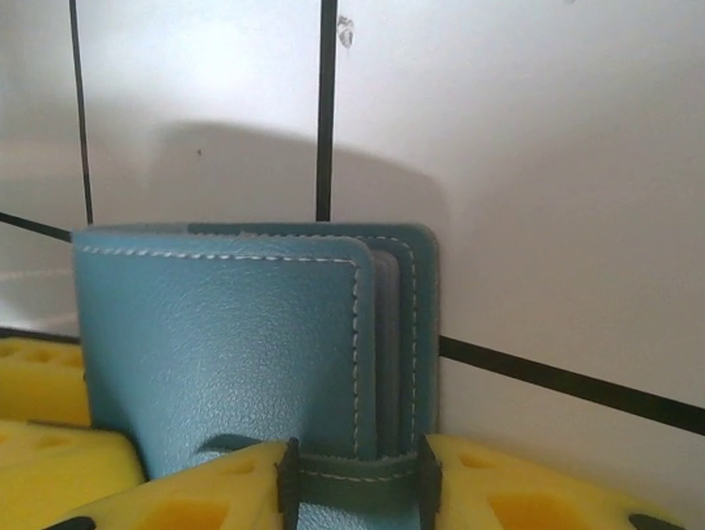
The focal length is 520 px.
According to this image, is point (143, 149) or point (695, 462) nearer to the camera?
point (695, 462)

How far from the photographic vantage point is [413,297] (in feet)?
0.301

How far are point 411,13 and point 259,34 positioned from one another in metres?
0.037

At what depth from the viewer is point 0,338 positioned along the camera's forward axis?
14.7 centimetres

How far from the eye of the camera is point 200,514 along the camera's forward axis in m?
0.070

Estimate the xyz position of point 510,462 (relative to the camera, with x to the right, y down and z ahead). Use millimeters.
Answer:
(24, 30, 77)

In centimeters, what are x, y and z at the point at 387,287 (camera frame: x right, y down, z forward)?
(0.6, 0.4, 8.9)

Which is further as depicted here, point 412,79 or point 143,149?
point 143,149

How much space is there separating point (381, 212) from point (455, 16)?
3.5 centimetres

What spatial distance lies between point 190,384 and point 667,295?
84mm

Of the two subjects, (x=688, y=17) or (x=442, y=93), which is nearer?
(x=688, y=17)

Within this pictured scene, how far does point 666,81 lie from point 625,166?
0.012 meters

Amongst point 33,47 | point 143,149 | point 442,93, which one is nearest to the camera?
point 442,93

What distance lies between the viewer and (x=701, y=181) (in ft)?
0.222

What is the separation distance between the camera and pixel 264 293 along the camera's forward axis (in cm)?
9.2

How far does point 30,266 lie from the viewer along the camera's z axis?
0.665 ft

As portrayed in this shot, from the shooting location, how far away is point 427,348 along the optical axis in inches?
3.68

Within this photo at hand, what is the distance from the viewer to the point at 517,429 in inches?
3.49

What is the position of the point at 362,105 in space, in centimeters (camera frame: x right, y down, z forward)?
(0.2, -3.0, 9.7)

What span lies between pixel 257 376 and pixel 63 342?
0.283ft

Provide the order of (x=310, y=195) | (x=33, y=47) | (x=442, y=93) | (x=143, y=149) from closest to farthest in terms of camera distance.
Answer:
(x=442, y=93)
(x=310, y=195)
(x=143, y=149)
(x=33, y=47)

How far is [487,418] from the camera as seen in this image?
3.61 inches
